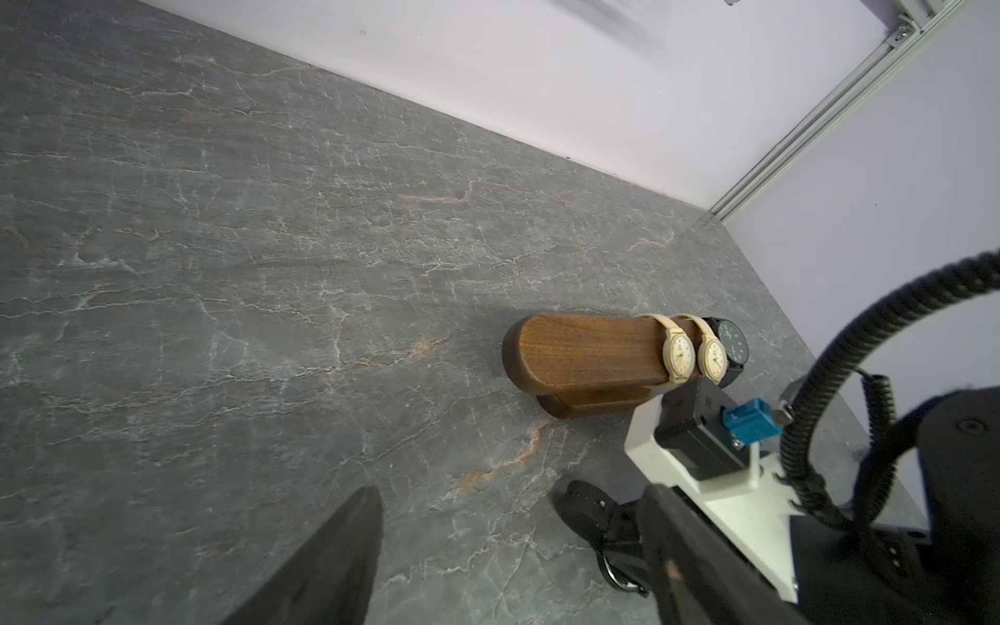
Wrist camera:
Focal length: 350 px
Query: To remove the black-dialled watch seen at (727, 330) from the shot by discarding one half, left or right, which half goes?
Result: right
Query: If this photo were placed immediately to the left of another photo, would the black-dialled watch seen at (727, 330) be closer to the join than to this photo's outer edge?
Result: yes
